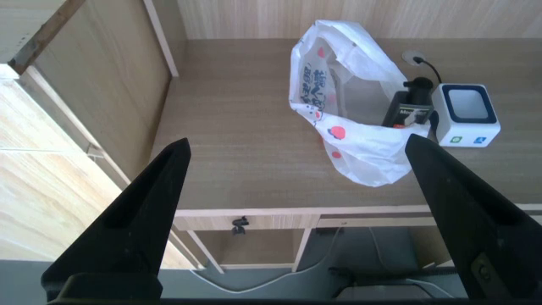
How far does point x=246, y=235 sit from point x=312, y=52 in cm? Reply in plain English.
It comes to 72.0cm.
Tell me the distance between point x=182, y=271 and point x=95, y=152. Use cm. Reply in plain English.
Looks like 81.8cm.
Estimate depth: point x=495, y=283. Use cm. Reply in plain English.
The depth is 7.7cm.
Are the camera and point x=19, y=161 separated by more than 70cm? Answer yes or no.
No
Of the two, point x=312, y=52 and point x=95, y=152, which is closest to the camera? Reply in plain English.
Point x=95, y=152 is in front.
